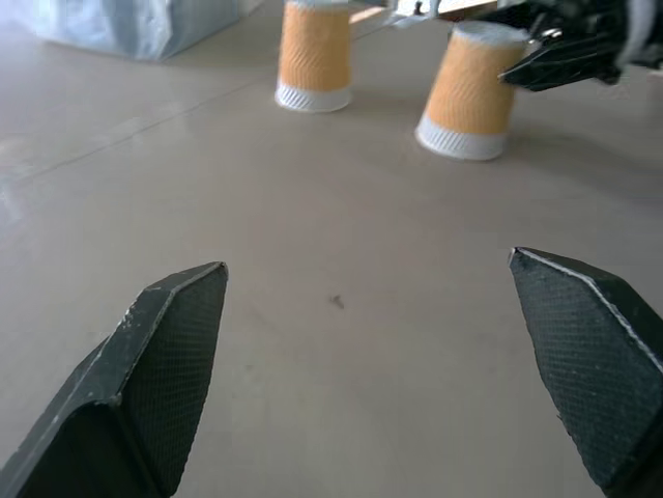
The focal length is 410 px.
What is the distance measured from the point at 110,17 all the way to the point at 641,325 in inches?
20.22

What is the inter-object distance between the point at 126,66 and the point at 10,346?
0.357 m

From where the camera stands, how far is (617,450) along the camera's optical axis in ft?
0.205

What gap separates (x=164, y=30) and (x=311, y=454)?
0.440 m

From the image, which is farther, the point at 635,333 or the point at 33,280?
the point at 33,280

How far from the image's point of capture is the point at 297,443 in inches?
6.08

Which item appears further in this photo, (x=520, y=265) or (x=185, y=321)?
(x=520, y=265)

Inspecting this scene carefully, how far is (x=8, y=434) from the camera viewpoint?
0.152 m

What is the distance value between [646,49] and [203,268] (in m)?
0.317

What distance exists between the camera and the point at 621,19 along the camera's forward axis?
0.259 metres

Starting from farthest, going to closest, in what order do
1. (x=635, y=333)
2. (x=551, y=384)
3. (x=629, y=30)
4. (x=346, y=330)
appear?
(x=629, y=30) > (x=346, y=330) > (x=551, y=384) > (x=635, y=333)

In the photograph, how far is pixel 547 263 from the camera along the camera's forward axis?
0.284 feet

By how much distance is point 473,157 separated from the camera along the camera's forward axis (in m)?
0.333

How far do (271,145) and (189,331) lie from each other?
0.903 feet

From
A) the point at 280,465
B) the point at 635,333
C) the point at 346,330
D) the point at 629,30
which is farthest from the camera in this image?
the point at 629,30

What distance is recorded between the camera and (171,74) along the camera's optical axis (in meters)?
0.429

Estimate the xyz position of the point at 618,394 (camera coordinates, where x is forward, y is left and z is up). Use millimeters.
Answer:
(63, -45, -23)

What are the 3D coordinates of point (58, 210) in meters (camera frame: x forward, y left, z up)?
(0.251, 0.172, 0.024)

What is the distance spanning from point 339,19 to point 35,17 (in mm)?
355

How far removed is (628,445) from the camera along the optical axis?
61 mm

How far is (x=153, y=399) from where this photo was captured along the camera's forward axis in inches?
2.50

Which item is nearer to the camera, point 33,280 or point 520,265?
point 520,265

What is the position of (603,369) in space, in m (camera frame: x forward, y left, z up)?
(0.067, -0.045, -0.020)
